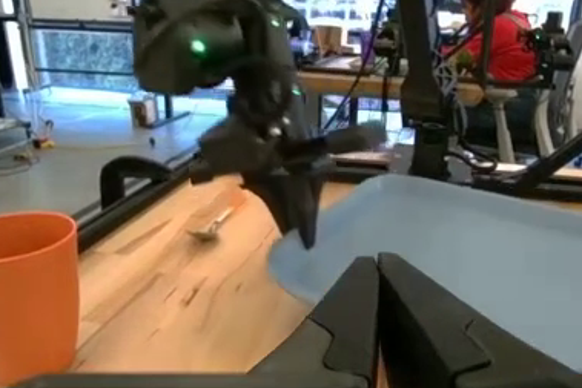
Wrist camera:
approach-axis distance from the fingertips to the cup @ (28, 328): 17 cm
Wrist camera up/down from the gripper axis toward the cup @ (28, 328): down
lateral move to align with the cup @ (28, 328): left by 21 cm
